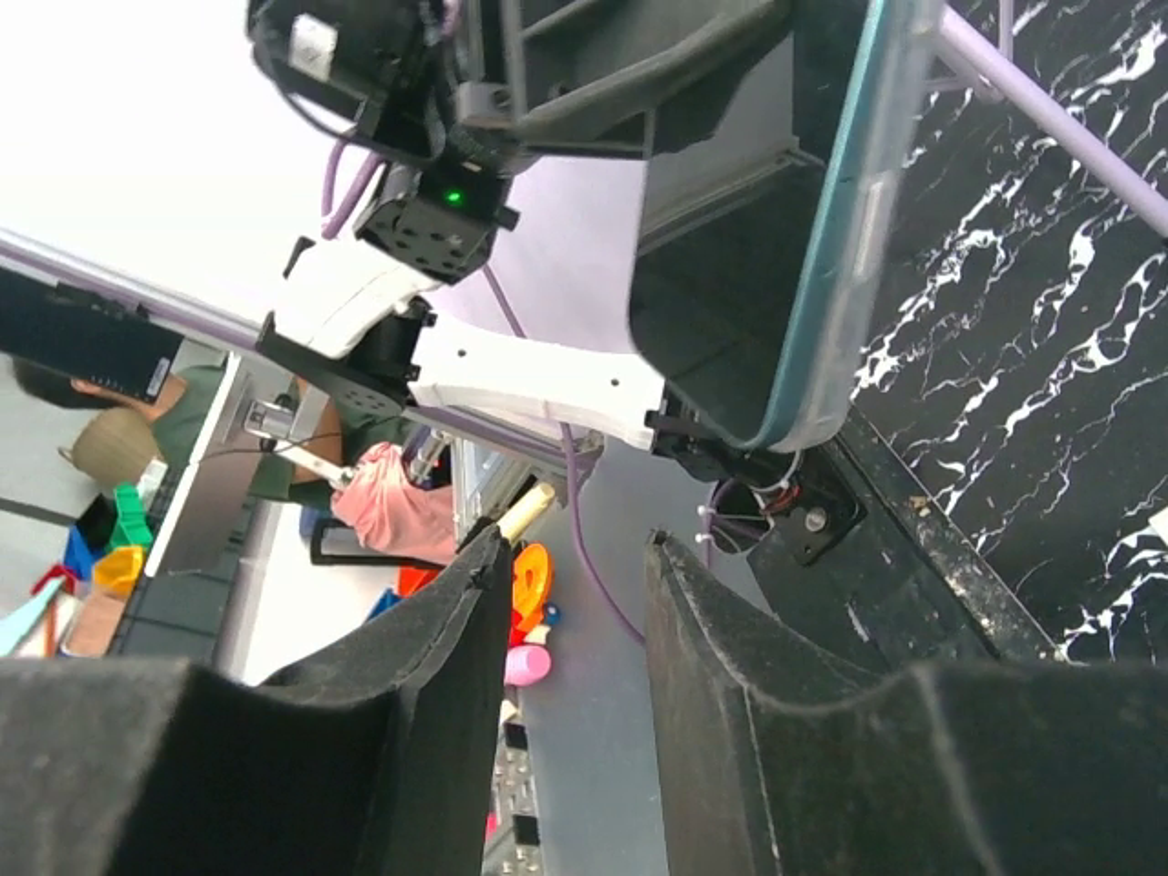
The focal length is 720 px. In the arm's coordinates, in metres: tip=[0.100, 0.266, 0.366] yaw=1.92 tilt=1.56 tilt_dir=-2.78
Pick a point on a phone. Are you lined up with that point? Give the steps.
Phone: pixel (776, 165)
Going straight down, the gripper lands: right of the image
Error right in the image ≈ 0.068 m (measured in the arm's xy plane; from this camera angle, the point appears left of the landing spot)
Error up in the image ≈ 0.047 m
Image right, in the arm's axes = (cos(yaw), sin(yaw)) = (cos(1.92), sin(1.92)) = (-0.342, 0.940)
Image up, in the arm's axes = (-sin(yaw), cos(yaw)) = (-0.940, -0.342)
Move = error right × image right + error up × image up = 0.068 × (-0.342, 0.940) + 0.047 × (-0.940, -0.342) = (-0.067, 0.048) m
New position = tip + move = (0.100, 0.266) + (-0.067, 0.048) = (0.033, 0.314) m
Distance to move = √((-0.067)² + 0.048²) = 0.082 m
Lined up (within 0.02 m)? 0.082 ≥ 0.02, so no
